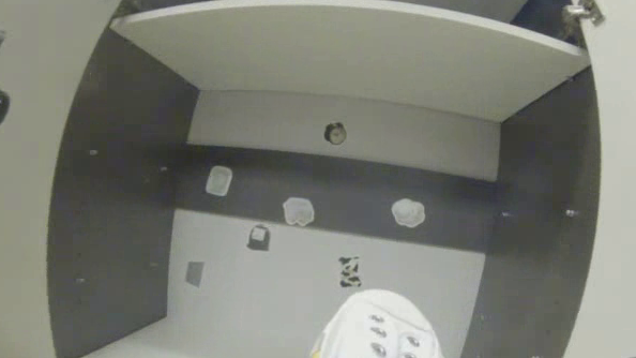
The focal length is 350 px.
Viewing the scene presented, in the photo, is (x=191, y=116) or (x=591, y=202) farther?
(x=191, y=116)

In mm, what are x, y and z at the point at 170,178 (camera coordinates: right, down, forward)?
(-225, -9, 493)

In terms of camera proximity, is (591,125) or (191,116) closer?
(591,125)

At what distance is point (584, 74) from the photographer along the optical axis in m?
0.243

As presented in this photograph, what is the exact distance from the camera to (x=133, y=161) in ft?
1.365

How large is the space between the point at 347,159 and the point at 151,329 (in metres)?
0.411

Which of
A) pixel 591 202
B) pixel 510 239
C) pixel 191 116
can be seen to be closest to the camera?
pixel 591 202

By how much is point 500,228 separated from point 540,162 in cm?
12.6

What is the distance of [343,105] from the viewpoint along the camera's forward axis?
498mm

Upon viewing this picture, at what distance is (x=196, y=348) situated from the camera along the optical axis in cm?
38.5

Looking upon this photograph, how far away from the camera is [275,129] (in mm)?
500

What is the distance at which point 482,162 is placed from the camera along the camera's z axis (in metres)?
0.480

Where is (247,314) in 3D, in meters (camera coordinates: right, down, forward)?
(-0.113, 0.235, 0.487)

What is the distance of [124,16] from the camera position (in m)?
0.304

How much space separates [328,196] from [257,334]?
259mm

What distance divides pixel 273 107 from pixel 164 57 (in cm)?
18.4

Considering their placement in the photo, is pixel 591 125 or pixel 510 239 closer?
pixel 591 125

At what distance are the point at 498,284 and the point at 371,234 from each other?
0.649ft

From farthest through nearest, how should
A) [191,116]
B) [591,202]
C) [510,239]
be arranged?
[191,116], [510,239], [591,202]

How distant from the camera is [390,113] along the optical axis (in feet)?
1.623

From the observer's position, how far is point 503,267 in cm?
36.7

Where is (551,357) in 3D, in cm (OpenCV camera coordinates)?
(20.7, 16.5, 20.9)

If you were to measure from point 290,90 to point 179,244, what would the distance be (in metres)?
0.317
